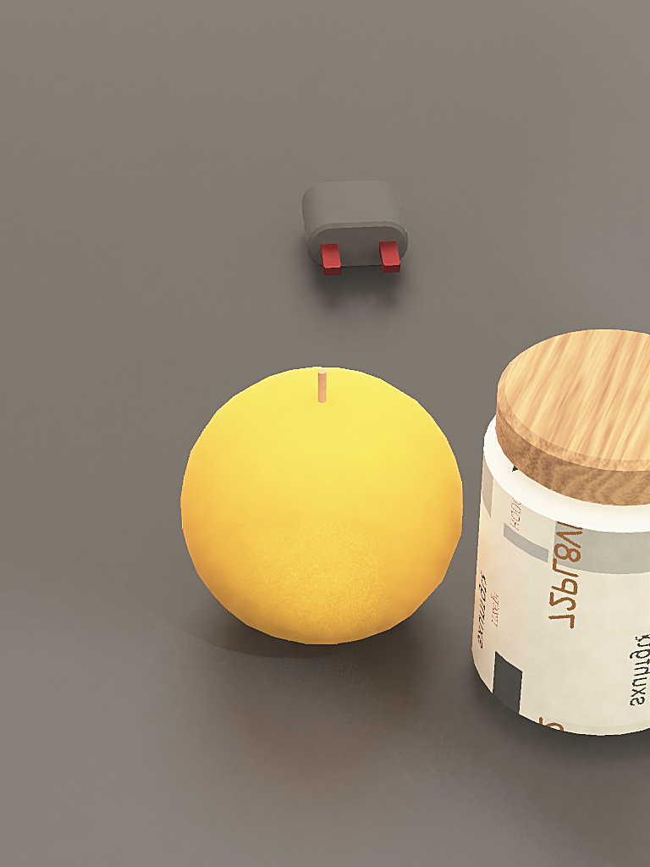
The camera sees point (527, 298) at a depth of 78.2 centimetres.
From the viewpoint of this photo, the plug at (355, 225) is 78.7 centimetres away.
From the camera's viewpoint, the closer of point (600, 684) and point (202, 19) is point (600, 684).
Of point (292, 444) and point (57, 457), the camera is farther from point (57, 457).
The range from the camera to point (505, 354) is 75.3 centimetres.
Seen from the camera, point (556, 855) lies at a depth of 56.6 centimetres.
